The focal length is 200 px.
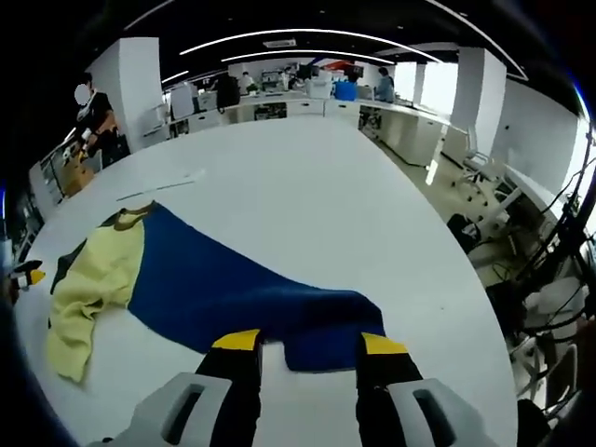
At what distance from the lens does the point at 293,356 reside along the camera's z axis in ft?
0.448

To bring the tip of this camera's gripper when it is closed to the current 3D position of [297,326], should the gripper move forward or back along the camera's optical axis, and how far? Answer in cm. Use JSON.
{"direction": "forward", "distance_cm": 2.4}

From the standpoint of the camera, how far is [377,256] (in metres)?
0.215

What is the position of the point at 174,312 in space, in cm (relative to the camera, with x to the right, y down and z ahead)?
(-12.8, 6.9, 15.3)

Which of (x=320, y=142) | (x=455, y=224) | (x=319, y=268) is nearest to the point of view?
(x=319, y=268)

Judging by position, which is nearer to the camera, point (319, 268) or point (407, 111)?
point (319, 268)

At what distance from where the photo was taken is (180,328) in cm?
14.4

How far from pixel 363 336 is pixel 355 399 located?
0.069m

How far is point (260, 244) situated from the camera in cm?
23.1

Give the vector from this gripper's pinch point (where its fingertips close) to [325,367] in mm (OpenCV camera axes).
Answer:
(4, 42, 2)

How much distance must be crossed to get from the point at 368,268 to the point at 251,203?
19.3 centimetres

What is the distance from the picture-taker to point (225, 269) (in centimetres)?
19.9

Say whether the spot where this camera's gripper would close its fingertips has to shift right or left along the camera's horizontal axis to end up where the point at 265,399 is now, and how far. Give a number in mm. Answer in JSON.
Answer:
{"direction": "left", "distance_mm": 41}

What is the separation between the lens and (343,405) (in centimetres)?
10.7

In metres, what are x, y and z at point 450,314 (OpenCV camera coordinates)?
(0.152, 0.077, 0.157)

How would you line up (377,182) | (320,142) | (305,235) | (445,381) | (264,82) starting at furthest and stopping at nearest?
(264,82) > (320,142) > (377,182) > (305,235) > (445,381)

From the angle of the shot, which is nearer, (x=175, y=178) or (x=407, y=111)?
(x=175, y=178)

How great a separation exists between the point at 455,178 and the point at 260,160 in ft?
9.690

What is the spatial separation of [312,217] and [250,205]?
9.7cm

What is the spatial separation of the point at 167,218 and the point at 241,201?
13.3 centimetres

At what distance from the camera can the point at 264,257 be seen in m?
0.217

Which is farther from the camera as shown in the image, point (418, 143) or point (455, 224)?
point (418, 143)

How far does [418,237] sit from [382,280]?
10.0 cm

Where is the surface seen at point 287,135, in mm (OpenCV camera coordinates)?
(-57, -328, 549)

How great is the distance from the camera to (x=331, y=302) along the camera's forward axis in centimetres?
15.5

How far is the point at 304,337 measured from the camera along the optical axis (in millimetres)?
147

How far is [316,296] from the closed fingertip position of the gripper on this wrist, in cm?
3.1
